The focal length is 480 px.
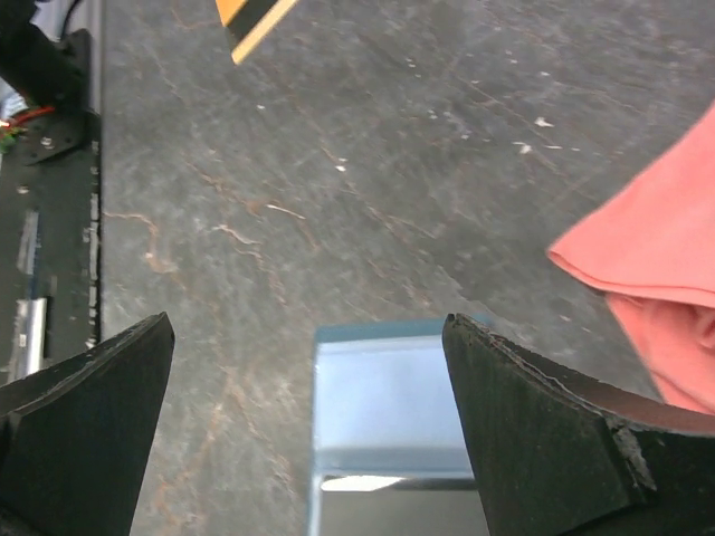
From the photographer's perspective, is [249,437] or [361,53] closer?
[249,437]

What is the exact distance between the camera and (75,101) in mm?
469

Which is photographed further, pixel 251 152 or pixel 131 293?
pixel 251 152

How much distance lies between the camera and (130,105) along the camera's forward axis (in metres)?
0.462

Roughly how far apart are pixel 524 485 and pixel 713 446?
5.0cm

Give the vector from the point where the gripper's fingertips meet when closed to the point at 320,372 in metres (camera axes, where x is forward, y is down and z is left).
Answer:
(0.131, 0.043, 0.006)

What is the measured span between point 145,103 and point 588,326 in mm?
428

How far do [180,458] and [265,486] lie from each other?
0.196 feet

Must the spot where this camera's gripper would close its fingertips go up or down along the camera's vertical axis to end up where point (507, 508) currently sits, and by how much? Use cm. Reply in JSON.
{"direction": "down", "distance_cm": 3.4}

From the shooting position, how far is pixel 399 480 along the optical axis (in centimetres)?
24.7

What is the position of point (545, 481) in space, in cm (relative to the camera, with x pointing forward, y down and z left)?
(8.9, 3.8, -3.3)

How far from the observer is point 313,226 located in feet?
1.137

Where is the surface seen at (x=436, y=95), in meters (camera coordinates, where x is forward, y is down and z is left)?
(0.377, -0.132, -0.059)

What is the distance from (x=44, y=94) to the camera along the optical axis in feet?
1.492

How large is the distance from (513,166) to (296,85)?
7.93 inches

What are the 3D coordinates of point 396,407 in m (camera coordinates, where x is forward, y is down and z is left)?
(0.263, 0.075, -0.020)

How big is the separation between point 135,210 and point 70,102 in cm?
17.9

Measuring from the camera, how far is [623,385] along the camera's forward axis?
0.259m

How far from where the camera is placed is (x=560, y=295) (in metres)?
0.287

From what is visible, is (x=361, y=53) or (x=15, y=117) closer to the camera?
(x=361, y=53)

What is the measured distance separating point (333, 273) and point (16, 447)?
0.263 m

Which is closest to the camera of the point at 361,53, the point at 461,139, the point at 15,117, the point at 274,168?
the point at 461,139

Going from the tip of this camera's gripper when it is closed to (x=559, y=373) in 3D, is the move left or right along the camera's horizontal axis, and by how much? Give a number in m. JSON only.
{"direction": "right", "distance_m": 0.055}

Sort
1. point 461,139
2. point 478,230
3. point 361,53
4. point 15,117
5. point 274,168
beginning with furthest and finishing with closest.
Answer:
point 15,117
point 361,53
point 274,168
point 461,139
point 478,230

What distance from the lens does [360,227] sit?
1.107 ft

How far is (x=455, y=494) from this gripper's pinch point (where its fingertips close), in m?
0.144

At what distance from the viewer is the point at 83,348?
0.341 m
